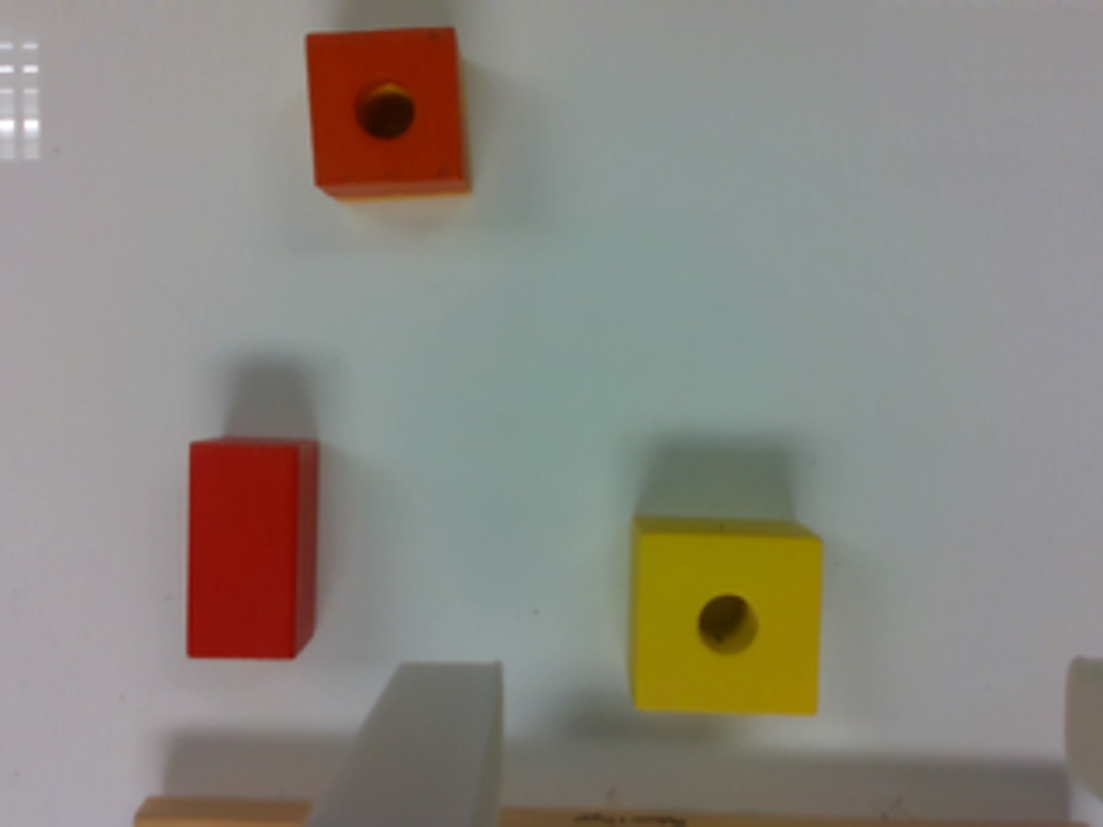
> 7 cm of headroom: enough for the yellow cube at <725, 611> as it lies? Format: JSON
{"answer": true}
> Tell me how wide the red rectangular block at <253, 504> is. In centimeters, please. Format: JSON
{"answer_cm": 3.3}
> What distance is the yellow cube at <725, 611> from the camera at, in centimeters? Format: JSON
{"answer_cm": 28.8}
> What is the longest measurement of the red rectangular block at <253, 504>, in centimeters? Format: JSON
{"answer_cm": 5.7}
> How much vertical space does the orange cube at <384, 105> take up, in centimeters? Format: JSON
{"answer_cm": 2.6}
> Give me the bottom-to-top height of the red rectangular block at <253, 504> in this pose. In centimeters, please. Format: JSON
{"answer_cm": 3.0}
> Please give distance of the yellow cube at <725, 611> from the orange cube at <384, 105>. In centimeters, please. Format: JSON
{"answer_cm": 16.6}
